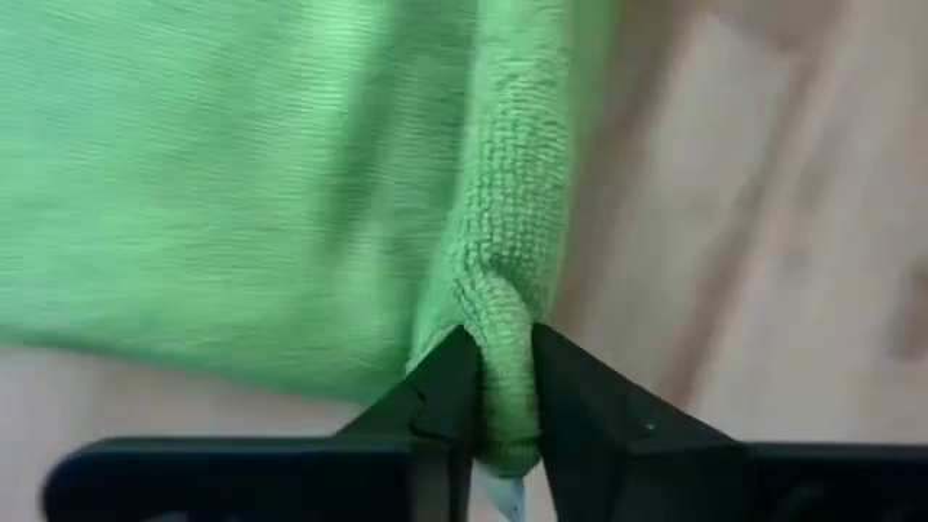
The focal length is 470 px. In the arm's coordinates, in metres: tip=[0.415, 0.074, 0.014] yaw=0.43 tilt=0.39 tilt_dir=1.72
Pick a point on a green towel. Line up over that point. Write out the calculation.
Green towel: pixel (218, 189)
Spot straight below the gripper: (496, 336)
Offset right in the picture ≈ -0.072 m
Offset up in the picture ≈ 0.039 m
Picture right, in the arm's axes = (cos(yaw), sin(yaw)) = (cos(0.43), sin(0.43)) = (0.909, 0.417)
Picture up, in the arm's axes = (-sin(yaw), cos(yaw)) = (-0.417, 0.909)
Move = offset right · picture right + offset up · picture up = -0.072 · (0.909, 0.417) + 0.039 · (-0.417, 0.909) = (-0.082, 0.005) m
Target = tip + move = (0.415, 0.074) + (-0.082, 0.005) = (0.333, 0.079) m
Length of the move = √((-0.082)² + 0.005²) = 0.082 m
Lined up before moving (within 0.02 m)? 0.082 ≥ 0.02, so no
